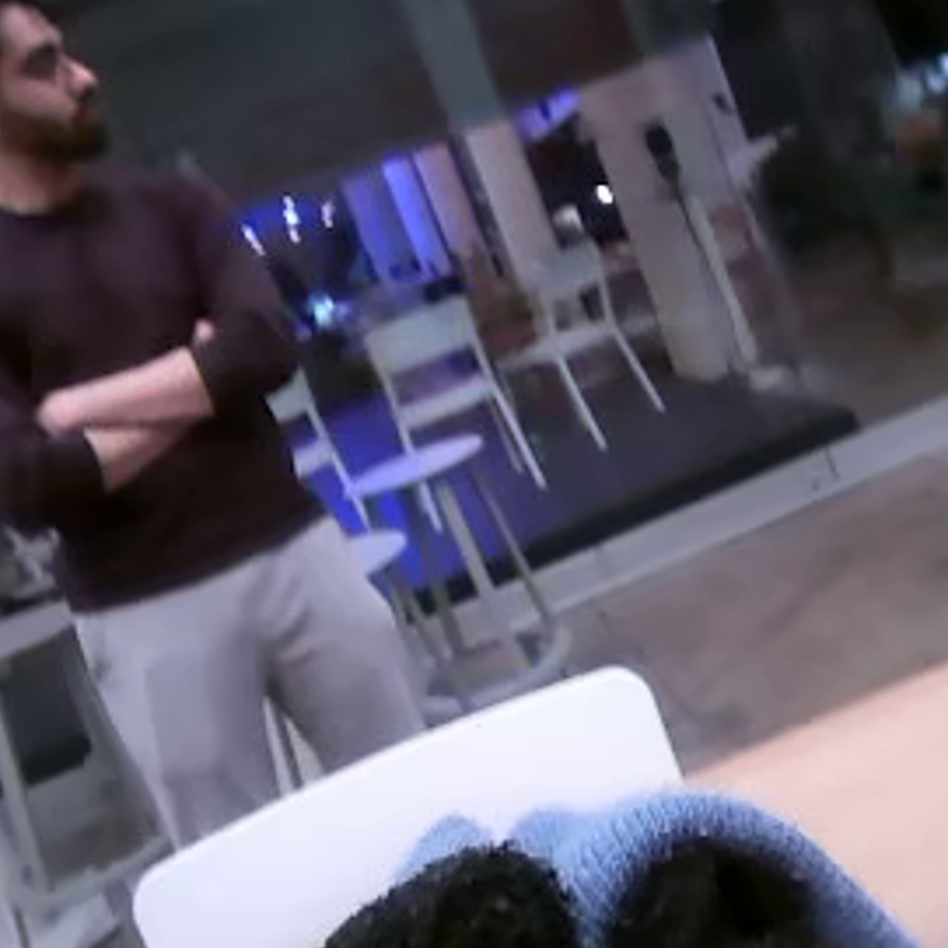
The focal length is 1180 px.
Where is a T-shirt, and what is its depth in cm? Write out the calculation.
Position in the image: (85, 288)
Opposite edges: (53, 210), (178, 585)
Apparent size = sqrt((178 - 53)**2 + (585 - 210)**2) = 395 px
Physical size ~ 47.5 cm
Distance from the camera = focal length * physical size / apparent size = 1180 * 47.5 / 395 = 141.9 cm
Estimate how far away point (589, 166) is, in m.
3.49
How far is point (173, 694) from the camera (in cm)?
148.7
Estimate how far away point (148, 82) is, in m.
3.23
